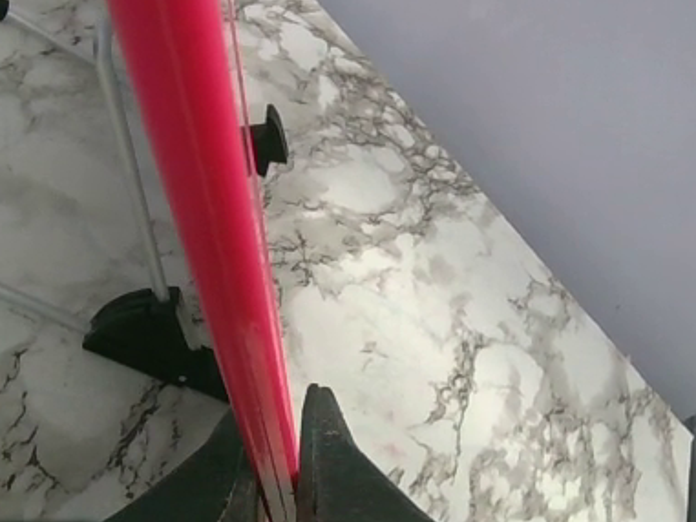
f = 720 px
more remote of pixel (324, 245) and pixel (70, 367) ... Pixel (324, 245)
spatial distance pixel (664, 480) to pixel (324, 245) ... 0.313m
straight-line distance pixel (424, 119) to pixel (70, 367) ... 0.424m
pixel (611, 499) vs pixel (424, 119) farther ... Pixel (424, 119)
